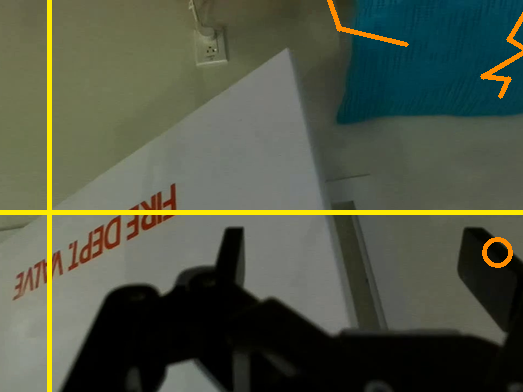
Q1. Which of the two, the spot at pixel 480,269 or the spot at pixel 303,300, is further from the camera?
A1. the spot at pixel 303,300

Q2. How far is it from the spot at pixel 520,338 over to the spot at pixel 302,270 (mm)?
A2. around 204 mm

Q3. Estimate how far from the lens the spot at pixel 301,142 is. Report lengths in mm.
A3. around 326 mm

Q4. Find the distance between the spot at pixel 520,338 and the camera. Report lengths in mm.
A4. around 83 mm

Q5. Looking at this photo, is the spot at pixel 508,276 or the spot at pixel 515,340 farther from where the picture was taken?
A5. the spot at pixel 508,276

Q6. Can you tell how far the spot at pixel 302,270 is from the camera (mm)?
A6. around 284 mm

